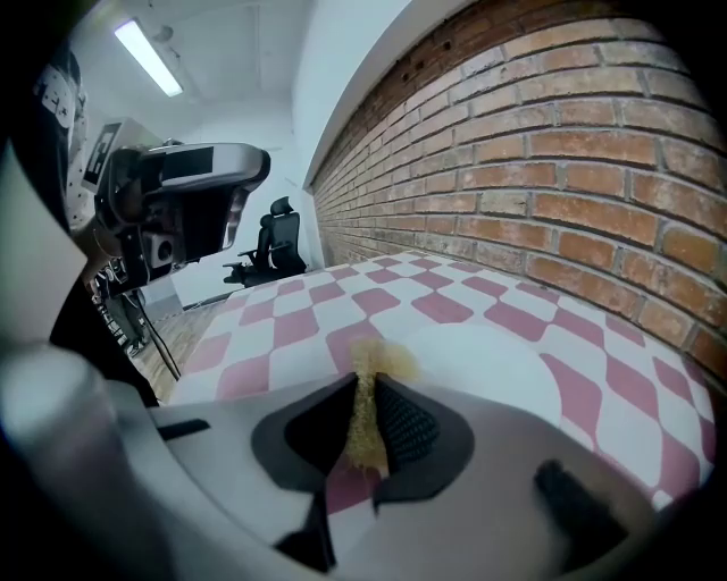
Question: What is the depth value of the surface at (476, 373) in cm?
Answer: 13

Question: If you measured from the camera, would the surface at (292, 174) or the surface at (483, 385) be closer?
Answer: surface at (483, 385)

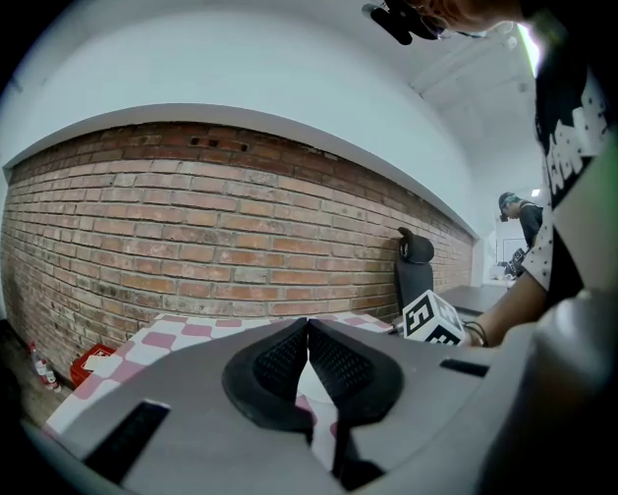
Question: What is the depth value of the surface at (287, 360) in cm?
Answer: 8

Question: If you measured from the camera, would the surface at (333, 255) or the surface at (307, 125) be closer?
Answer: surface at (307, 125)

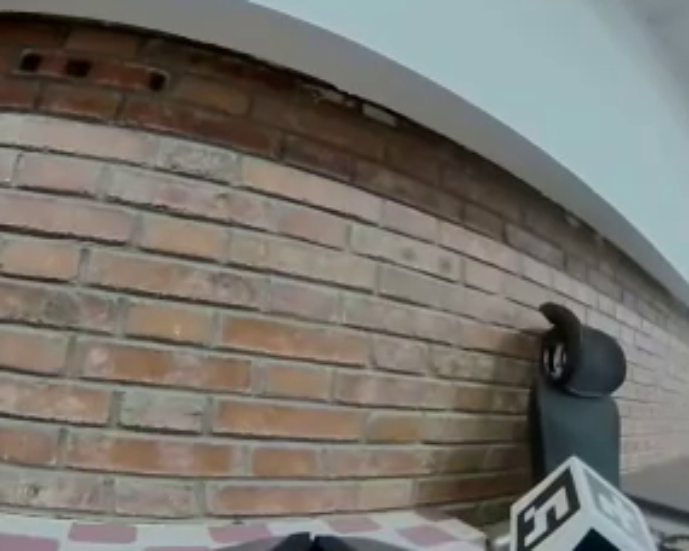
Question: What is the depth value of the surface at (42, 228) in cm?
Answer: 38

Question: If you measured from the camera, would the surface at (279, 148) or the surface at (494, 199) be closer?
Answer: surface at (279, 148)

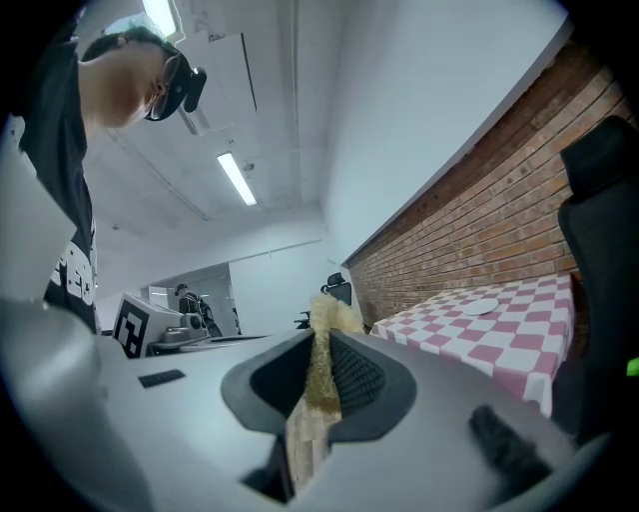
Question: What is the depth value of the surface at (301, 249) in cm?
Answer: 337

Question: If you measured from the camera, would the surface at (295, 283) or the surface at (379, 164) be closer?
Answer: surface at (379, 164)

